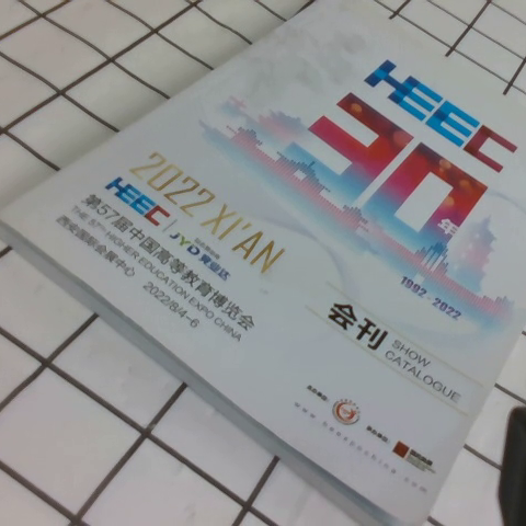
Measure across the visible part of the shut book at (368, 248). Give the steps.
True size ≈ 21.0 cm
Endpoints: (176, 97), (507, 358)
Size in pixels = √((507 − 176)² + (358 − 97)²) = 422 px
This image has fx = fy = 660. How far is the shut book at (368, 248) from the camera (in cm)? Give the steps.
Distance from the camera = focal length × true size ÷ size in pixels = 660 × 21.0 ÷ 422 = 32.8 cm
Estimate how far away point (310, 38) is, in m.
0.41
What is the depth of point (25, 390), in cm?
25.7
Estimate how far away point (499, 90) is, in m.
0.46
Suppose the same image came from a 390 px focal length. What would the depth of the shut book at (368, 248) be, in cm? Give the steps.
Distance from the camera = focal length × true size ÷ size in pixels = 390 × 21.0 ÷ 422 = 19.4 cm
